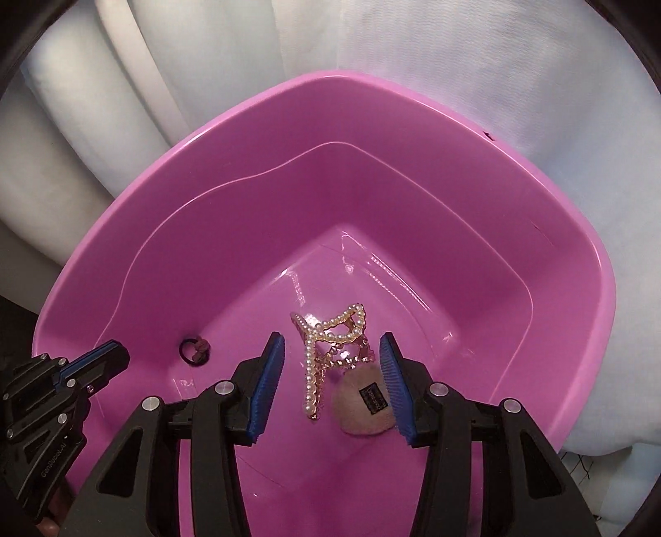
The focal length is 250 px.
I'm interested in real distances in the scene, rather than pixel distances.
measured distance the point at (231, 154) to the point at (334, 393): 21 cm
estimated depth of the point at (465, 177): 13 cm
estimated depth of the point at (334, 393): 21 cm
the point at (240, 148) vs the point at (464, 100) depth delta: 5 cm
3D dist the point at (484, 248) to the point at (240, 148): 19 cm
